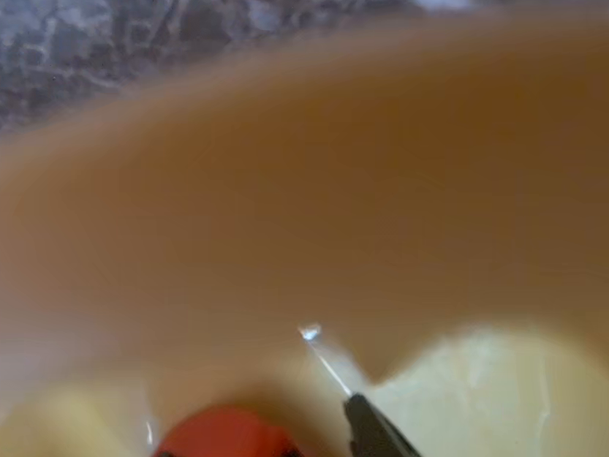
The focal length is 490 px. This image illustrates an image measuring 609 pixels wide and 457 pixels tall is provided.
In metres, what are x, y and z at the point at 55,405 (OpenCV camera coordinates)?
(-0.061, 0.040, 0.115)

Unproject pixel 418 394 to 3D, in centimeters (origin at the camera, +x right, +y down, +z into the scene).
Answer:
(2.1, 2.9, 10.8)

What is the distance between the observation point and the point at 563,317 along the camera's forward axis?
0.100 metres

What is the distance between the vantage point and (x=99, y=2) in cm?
8.4

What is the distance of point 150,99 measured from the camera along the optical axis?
0.091 metres

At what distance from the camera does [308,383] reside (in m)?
0.110

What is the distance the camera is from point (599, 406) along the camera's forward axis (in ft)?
0.343

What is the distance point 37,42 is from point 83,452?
0.091m

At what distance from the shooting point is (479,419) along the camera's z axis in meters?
0.108

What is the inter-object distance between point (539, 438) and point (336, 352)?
38 mm

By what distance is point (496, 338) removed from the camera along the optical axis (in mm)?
103

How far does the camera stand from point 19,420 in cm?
11.6

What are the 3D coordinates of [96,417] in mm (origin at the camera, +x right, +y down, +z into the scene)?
(-50, 42, 115)

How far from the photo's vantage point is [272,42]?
0.284 ft
